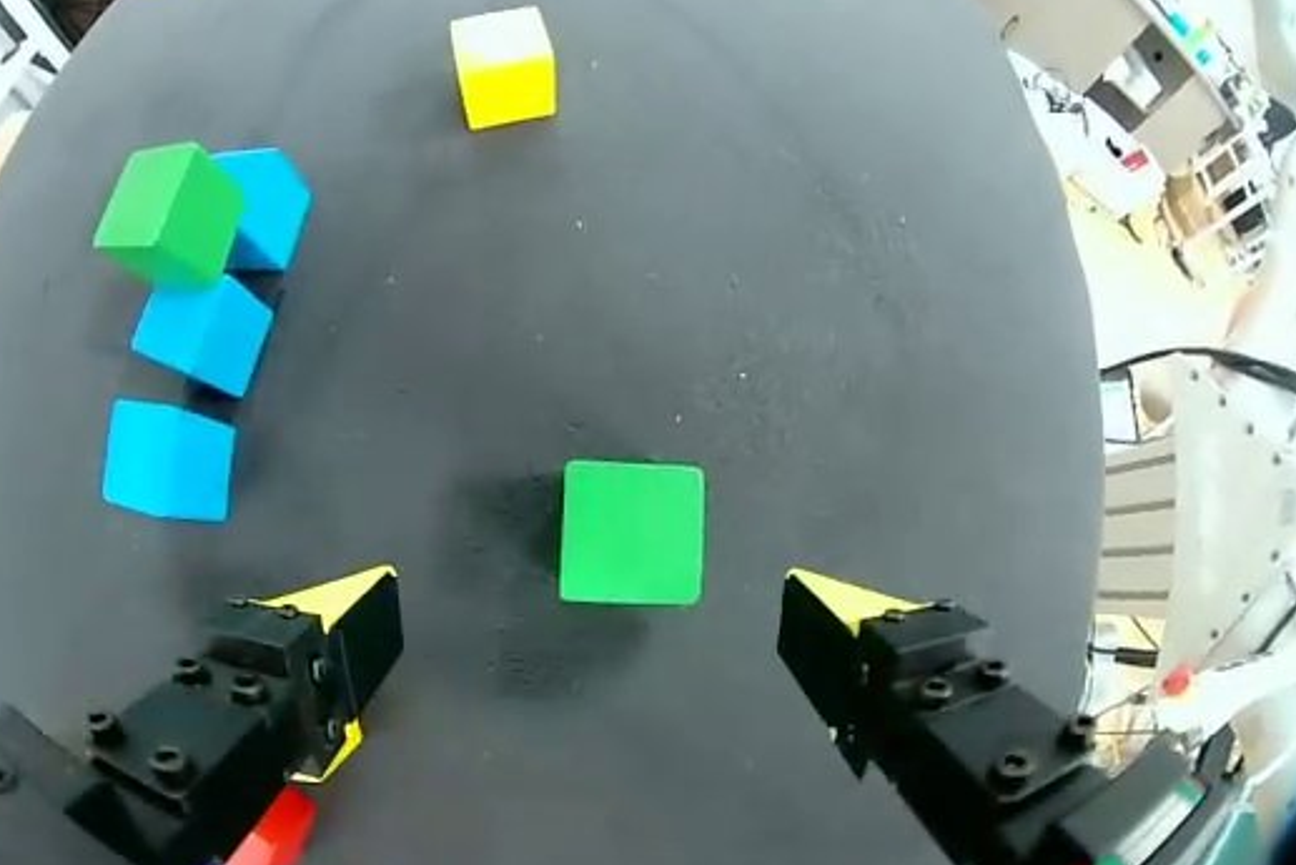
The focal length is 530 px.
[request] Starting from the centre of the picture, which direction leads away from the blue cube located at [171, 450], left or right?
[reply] Right.
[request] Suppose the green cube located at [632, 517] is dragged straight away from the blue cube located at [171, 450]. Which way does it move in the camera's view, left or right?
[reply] Right.
